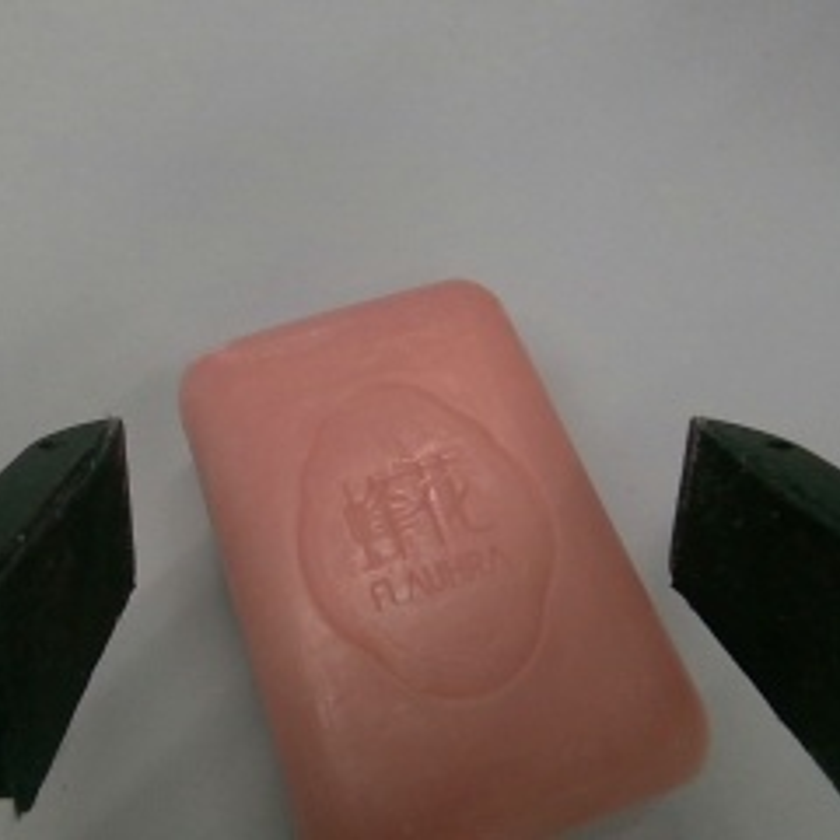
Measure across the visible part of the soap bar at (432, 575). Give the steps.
Real size ≈ 5.0 cm
Endpoints: (247, 629), (610, 525)
Size in pixels = √((610 − 247)² + (629 − 525)²) = 378 px
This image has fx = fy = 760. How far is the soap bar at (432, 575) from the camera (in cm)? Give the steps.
Depth = focal length × real size / size in pixels = 760 × 5.0 / 378 = 10.1 cm
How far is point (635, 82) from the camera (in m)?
0.170
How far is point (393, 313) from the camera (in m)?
0.116
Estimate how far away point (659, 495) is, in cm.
13.0
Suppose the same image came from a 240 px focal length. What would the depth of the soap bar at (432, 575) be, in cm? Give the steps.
Depth = focal length × real size / size in pixels = 240 × 5.0 / 378 = 3.2 cm
